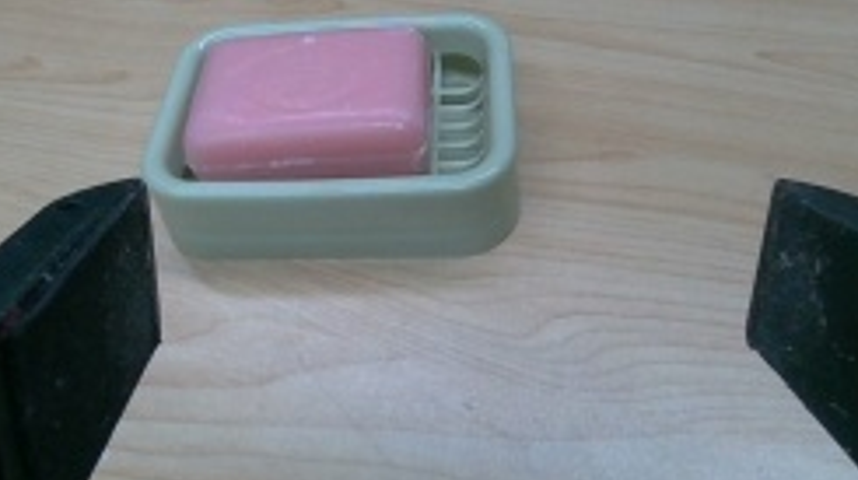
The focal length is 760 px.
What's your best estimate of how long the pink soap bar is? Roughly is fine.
77 mm
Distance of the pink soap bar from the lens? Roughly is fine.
241 mm
